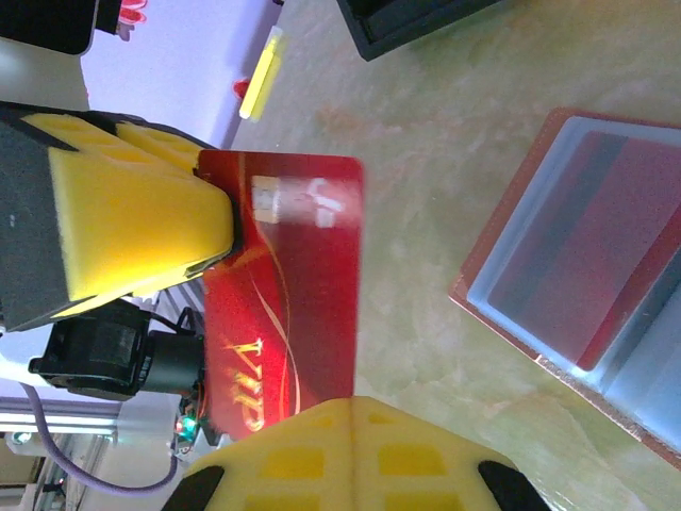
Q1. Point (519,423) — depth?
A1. About 0.173 m.

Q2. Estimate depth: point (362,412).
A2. About 0.082 m.

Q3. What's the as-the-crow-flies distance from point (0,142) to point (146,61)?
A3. About 0.653 m.

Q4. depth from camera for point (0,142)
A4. About 0.093 m.

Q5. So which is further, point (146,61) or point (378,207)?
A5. Point (146,61).

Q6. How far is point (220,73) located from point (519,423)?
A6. About 0.705 m.

